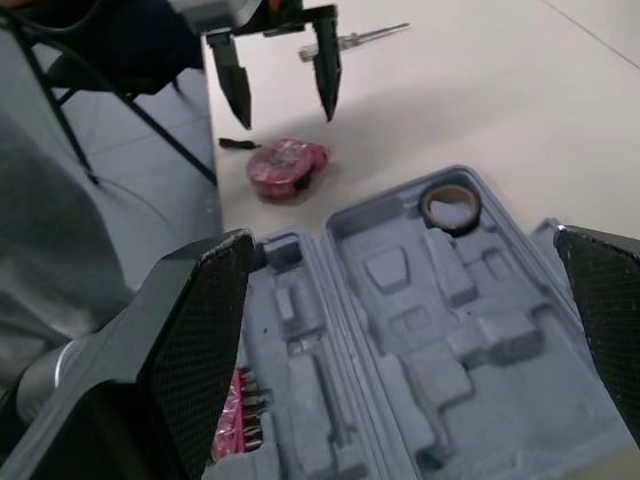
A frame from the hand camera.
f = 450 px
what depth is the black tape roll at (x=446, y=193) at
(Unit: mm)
333 millimeters or so.
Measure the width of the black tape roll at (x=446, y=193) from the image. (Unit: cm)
Best guess: 4.2 centimeters.
